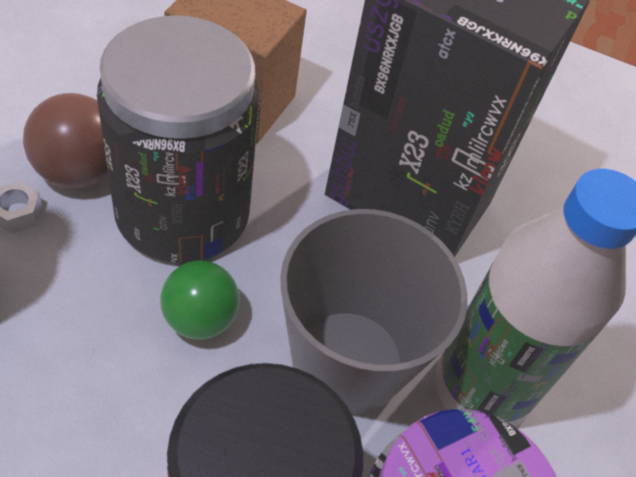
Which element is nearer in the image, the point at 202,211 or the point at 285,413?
the point at 285,413

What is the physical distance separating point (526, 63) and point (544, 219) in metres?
0.075

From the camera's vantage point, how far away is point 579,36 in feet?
6.808

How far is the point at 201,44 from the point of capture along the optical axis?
1.296 feet

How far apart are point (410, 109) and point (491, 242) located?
0.422 feet

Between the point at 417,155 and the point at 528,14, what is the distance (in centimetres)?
9.7

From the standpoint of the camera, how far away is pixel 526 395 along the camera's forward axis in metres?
0.386

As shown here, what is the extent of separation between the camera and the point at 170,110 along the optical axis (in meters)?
0.367

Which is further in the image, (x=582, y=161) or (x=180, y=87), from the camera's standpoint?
(x=582, y=161)

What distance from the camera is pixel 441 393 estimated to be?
1.408ft

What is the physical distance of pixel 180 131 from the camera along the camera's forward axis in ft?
1.217

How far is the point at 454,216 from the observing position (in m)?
0.451

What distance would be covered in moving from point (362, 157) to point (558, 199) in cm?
15.4

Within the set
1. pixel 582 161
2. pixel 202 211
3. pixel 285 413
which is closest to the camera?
pixel 285 413

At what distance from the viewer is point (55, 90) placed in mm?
530

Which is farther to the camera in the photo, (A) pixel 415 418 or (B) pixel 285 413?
(A) pixel 415 418

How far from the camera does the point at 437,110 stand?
0.403 metres

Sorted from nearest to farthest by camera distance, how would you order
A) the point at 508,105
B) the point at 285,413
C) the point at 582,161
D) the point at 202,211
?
the point at 285,413 → the point at 508,105 → the point at 202,211 → the point at 582,161

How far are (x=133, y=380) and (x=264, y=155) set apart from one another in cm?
17.8

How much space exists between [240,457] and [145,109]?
16.9cm

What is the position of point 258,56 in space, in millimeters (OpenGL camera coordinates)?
(-35, 108, -464)

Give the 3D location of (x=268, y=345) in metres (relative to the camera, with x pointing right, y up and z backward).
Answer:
(-0.028, -0.060, -0.439)

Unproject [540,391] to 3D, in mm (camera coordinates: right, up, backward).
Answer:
(109, -75, -385)
